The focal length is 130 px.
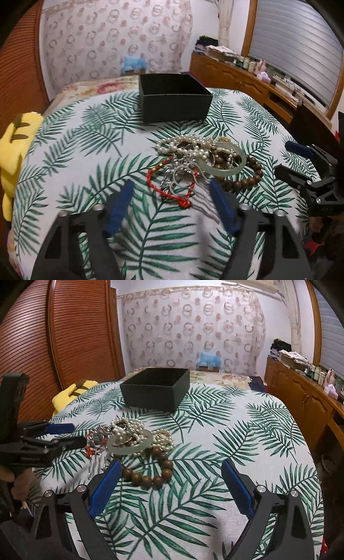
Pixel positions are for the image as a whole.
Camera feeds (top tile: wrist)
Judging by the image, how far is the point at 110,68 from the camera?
159.0 centimetres

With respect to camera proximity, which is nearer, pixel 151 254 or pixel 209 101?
pixel 151 254

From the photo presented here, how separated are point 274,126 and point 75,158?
476 millimetres

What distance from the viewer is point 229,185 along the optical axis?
0.16 m

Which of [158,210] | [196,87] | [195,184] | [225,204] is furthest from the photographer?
[196,87]

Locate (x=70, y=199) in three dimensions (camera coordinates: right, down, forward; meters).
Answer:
(-0.129, 0.067, 0.121)

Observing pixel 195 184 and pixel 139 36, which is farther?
pixel 139 36

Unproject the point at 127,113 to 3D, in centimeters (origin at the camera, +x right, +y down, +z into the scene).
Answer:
(-8.9, -6.8, 25.3)

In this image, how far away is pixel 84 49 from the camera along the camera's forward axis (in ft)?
3.85

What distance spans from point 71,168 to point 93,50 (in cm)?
203.4

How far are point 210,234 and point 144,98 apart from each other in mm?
207

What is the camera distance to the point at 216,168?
0.17m

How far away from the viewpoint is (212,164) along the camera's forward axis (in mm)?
183

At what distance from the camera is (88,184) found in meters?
0.14

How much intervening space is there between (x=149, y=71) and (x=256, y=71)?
1.59m

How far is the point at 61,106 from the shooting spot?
69.0 cm

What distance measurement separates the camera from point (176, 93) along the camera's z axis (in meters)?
0.33
